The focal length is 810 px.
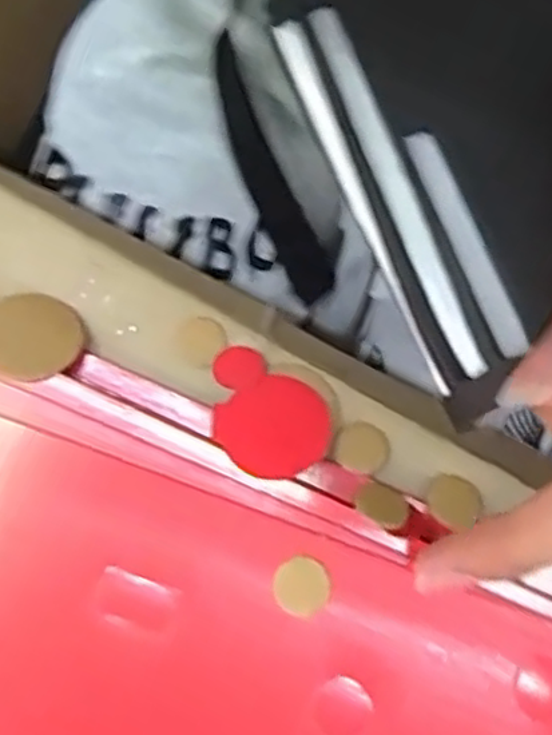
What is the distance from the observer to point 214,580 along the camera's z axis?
0.20 m

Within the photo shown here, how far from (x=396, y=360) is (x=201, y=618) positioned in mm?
260

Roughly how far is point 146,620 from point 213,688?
0.02m

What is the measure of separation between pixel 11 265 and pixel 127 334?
1.51 inches

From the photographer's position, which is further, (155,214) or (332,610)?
(155,214)

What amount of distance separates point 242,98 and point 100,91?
69 mm

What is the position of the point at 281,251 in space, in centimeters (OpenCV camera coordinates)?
(0.3, -6.1, 41.7)

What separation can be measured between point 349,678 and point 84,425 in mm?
90

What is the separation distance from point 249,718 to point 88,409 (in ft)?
0.28

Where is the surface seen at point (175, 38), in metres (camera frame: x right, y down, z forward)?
(-0.048, -0.157, 0.372)

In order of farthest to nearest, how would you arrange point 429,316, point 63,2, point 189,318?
point 63,2, point 189,318, point 429,316

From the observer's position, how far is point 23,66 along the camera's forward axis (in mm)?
710

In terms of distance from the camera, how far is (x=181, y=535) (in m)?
0.21

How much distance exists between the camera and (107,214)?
0.38 meters

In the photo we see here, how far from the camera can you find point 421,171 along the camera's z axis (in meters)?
0.18

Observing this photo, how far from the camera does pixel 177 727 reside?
0.669 ft

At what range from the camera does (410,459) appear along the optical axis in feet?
0.72

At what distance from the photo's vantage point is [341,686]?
19.9 centimetres

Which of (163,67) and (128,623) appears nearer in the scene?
(128,623)

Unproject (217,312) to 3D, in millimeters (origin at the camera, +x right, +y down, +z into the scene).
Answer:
(-16, -16, 226)

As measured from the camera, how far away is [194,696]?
8.00 inches

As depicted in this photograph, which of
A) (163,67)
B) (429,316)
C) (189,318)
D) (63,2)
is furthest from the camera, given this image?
(63,2)

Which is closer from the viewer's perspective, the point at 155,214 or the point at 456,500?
the point at 456,500
